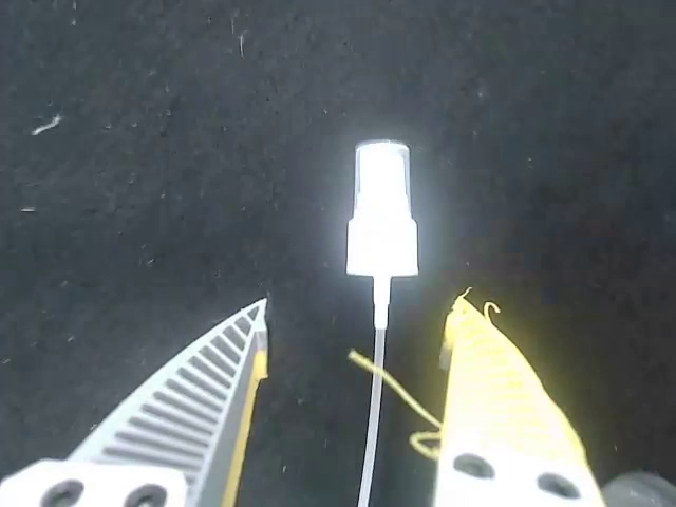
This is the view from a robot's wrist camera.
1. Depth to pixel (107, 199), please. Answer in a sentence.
From the viewpoint of this photo, pixel (107, 199) is 6.6 in away.
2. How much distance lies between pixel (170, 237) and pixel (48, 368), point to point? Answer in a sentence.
The distance separating pixel (170, 237) and pixel (48, 368) is roughly 2.5 in.
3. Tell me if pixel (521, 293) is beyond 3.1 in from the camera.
yep
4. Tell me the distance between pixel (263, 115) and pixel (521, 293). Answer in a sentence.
The vector from pixel (263, 115) to pixel (521, 293) has a length of 4.2 in.
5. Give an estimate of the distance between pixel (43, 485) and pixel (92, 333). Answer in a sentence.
Pixel (43, 485) and pixel (92, 333) are 4.3 in apart.
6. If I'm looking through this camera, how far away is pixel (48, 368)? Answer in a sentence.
The distance between the lens and pixel (48, 368) is 6.7 in.
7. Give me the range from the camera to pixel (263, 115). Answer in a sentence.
The z-distance from the camera to pixel (263, 115) is 6.5 in.
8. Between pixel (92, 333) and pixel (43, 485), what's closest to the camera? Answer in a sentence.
Of pixel (92, 333) and pixel (43, 485), nearest the camera position is pixel (43, 485).
